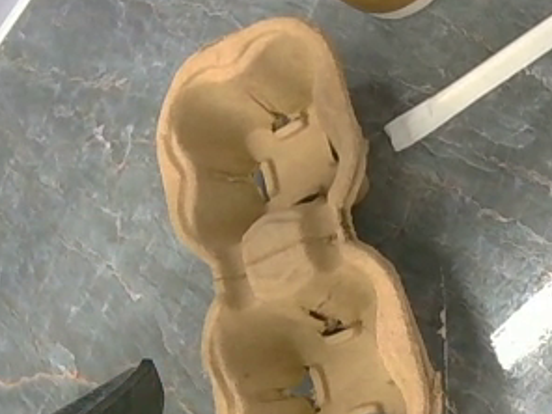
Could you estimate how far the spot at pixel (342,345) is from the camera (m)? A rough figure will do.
0.34 m

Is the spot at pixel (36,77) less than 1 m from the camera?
Yep

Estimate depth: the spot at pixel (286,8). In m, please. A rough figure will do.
0.40 m

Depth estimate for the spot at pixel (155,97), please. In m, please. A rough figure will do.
0.45 m

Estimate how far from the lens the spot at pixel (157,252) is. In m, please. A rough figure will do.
0.42 m

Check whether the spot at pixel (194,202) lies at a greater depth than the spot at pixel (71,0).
Nope

